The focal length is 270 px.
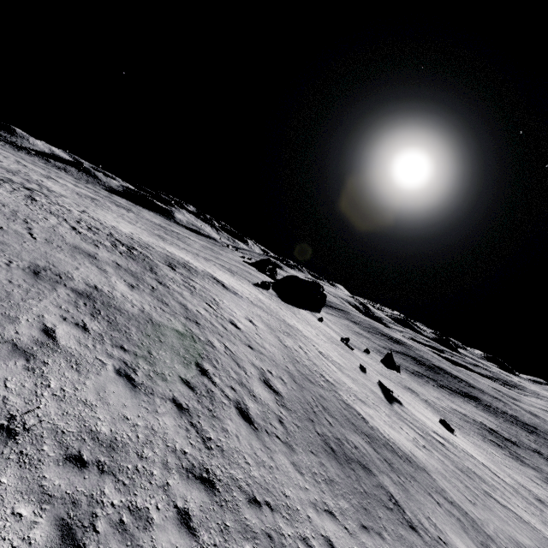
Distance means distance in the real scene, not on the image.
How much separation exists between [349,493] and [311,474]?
1651mm

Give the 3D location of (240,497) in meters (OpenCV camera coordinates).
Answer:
(-0.81, 5.37, 6.57)

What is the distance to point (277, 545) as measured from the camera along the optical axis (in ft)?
19.9

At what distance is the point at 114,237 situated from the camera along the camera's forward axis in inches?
868

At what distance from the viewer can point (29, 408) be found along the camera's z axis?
5.35 metres

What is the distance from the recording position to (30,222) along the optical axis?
1495cm

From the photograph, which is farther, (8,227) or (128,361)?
(8,227)

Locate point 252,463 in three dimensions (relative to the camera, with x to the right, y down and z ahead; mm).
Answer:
(-621, 5394, 7793)

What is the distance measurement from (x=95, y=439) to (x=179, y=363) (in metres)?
4.27

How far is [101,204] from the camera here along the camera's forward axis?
57219 millimetres

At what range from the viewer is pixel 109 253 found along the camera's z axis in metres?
17.0

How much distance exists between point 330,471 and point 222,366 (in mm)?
5549

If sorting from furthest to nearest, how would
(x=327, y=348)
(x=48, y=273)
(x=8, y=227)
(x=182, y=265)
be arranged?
(x=327, y=348)
(x=182, y=265)
(x=8, y=227)
(x=48, y=273)

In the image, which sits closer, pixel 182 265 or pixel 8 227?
pixel 8 227

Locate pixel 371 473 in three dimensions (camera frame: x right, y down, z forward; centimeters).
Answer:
(397, 813, 1119)

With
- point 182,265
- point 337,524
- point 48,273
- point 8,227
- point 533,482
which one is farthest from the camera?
point 533,482

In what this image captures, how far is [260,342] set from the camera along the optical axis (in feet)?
55.6

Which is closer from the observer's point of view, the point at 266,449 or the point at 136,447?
the point at 136,447

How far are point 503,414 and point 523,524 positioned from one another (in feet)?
228

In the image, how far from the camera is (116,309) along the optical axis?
10648 mm

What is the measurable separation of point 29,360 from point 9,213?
12854 millimetres

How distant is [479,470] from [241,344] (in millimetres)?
24050

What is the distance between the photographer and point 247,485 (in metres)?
7.01
